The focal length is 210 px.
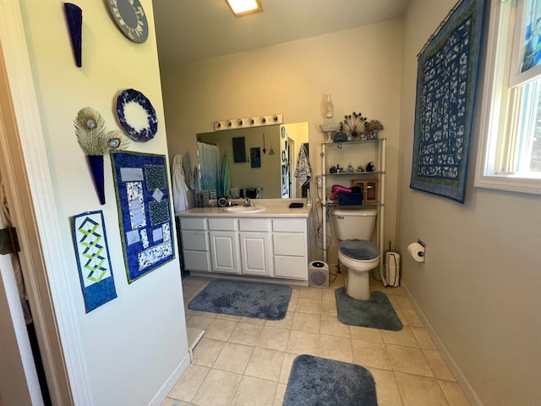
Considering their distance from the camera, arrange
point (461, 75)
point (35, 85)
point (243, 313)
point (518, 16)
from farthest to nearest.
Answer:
point (243, 313)
point (461, 75)
point (518, 16)
point (35, 85)

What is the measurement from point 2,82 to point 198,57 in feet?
8.33

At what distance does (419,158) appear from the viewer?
5.82 feet

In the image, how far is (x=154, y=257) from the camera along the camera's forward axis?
3.96ft

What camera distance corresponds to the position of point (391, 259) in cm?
229

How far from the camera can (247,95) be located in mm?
2707

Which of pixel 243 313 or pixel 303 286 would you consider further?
pixel 303 286

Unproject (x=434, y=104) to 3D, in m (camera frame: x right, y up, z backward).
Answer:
(1.16, 0.70, -1.53)

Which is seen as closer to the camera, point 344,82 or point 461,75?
point 461,75

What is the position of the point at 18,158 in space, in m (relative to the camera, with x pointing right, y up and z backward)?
(-0.82, 0.15, -0.70)

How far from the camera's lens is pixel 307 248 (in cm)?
230

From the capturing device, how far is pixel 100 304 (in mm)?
916

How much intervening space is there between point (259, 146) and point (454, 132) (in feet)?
6.37

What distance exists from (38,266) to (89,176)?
1.20ft

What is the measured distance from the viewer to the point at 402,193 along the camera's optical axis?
7.48 feet

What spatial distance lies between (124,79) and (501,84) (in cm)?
179

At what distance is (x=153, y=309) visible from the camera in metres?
1.20

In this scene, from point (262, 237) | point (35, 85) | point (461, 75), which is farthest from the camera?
point (262, 237)

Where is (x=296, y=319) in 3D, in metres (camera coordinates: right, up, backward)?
(0.23, -1.03, -1.90)

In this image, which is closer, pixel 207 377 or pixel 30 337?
pixel 30 337

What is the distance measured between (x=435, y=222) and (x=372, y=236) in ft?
3.24

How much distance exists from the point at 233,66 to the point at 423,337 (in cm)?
335

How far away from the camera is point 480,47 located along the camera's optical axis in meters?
1.08
